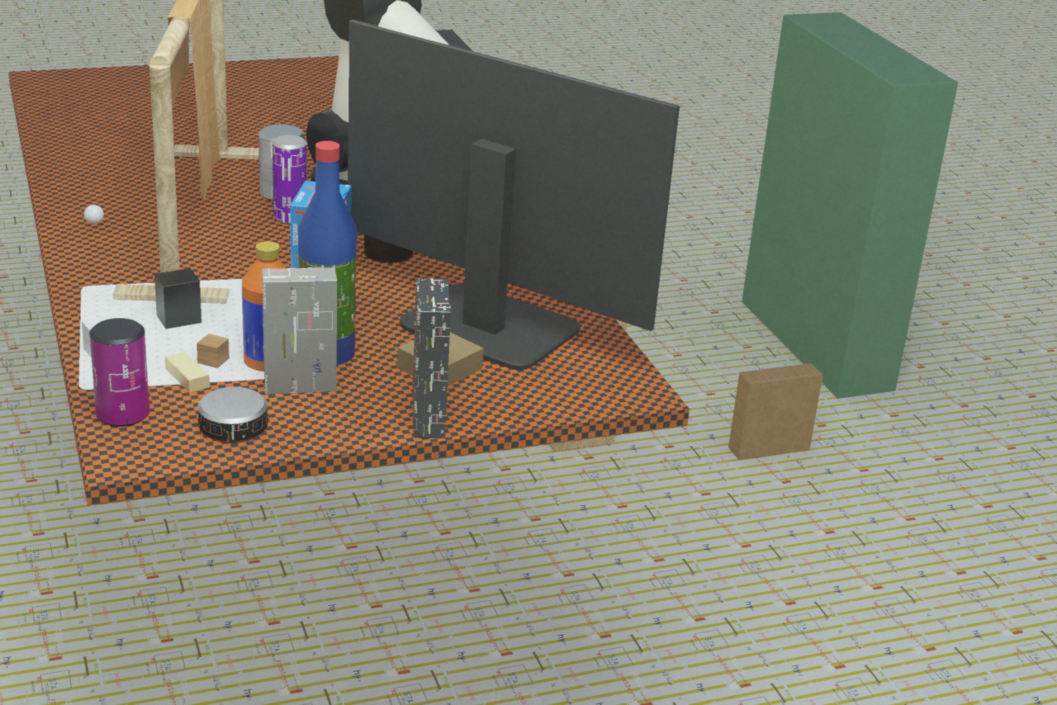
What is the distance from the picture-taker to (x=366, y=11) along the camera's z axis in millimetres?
2377

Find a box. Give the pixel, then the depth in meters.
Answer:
(300, 329), 1.998 meters

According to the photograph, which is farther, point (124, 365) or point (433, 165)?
point (433, 165)

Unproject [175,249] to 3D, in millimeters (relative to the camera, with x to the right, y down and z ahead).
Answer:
(-496, -144, 2209)

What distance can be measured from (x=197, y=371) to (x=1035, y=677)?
174.0 cm

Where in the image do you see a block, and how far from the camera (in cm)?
[212, 351], 207.4 cm

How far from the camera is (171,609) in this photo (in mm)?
2943

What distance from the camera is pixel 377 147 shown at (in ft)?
7.268

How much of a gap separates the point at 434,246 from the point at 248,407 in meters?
0.421

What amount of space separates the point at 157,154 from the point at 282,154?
0.328 metres

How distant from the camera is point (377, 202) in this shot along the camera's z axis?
225.5 centimetres

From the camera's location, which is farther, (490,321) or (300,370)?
(490,321)

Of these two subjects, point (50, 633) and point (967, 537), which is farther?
point (967, 537)

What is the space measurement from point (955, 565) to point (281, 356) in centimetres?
175.6

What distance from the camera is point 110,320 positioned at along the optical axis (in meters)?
1.928

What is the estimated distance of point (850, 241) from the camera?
144.08 inches

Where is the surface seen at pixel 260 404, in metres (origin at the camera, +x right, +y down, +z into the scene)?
(-0.331, 0.065, 1.944)

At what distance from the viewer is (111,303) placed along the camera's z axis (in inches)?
87.67

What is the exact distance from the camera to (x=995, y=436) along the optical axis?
369.5 centimetres
